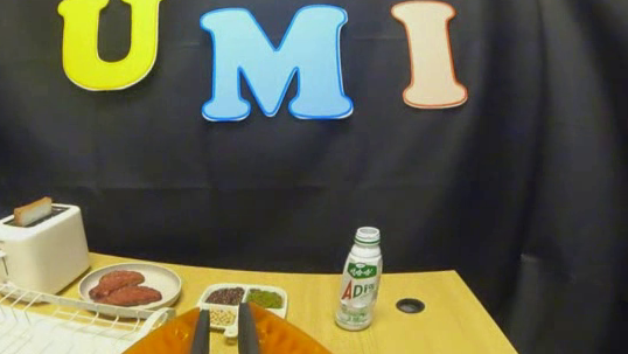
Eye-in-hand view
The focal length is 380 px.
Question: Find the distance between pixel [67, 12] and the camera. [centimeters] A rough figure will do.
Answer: Maybe 73 cm.

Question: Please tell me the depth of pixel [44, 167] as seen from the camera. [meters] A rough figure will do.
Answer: Pixel [44, 167] sits about 0.79 m away.

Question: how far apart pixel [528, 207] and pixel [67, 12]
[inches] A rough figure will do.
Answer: I'd say 52 in.

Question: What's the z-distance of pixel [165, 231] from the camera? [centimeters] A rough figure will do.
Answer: The depth is 87 cm.

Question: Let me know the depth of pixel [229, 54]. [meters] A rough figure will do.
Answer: I'd say 0.81 m.

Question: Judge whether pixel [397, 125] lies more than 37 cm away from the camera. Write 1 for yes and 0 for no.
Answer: 1

